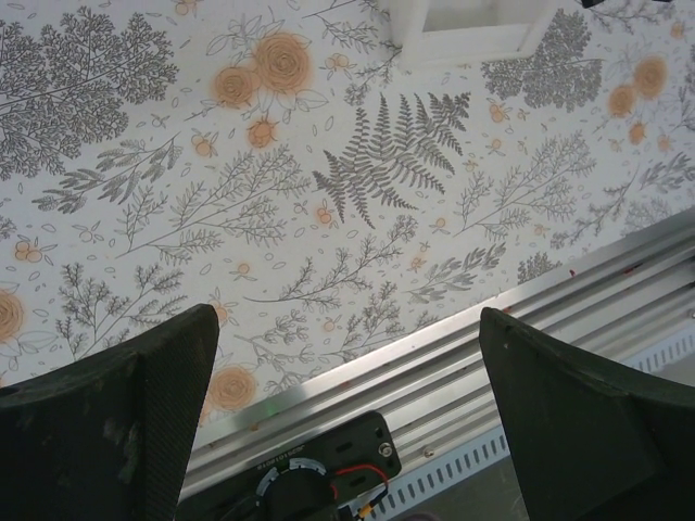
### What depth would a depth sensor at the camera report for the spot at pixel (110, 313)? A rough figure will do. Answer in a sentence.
Looking through the camera, the spot at pixel (110, 313) is about 325 millimeters away.

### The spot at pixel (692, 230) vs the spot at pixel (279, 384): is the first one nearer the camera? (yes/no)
no

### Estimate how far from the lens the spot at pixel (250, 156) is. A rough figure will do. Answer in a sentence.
The estimated depth of the spot at pixel (250, 156) from the camera is 333 millimeters.

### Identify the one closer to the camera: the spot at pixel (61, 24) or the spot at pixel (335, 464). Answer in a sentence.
Of the spot at pixel (61, 24) and the spot at pixel (335, 464), nearest the camera position is the spot at pixel (61, 24).

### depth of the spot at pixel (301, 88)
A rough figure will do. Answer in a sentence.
The picture puts the spot at pixel (301, 88) at a depth of 335 millimeters.

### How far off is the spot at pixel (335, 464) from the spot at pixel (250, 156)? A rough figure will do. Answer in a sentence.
Going straight from the spot at pixel (250, 156) to the spot at pixel (335, 464) covers 280 millimeters.

